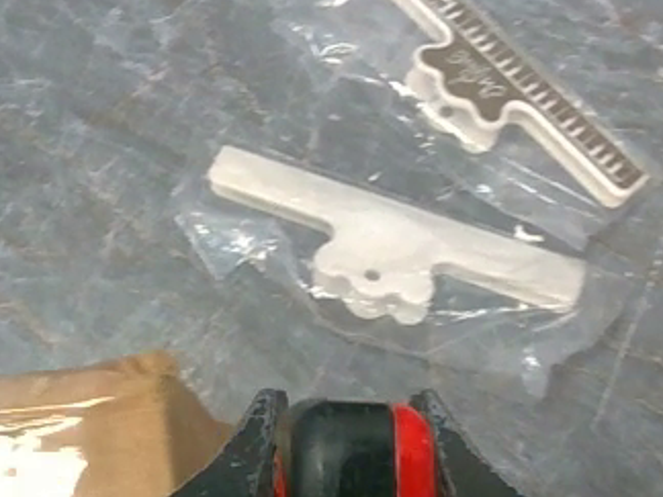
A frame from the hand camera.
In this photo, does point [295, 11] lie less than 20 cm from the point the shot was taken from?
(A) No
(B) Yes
(A) No
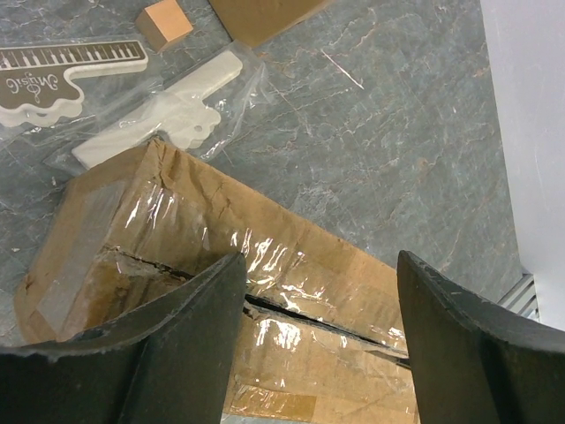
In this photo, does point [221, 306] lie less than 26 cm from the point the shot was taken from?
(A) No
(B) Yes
(B) Yes
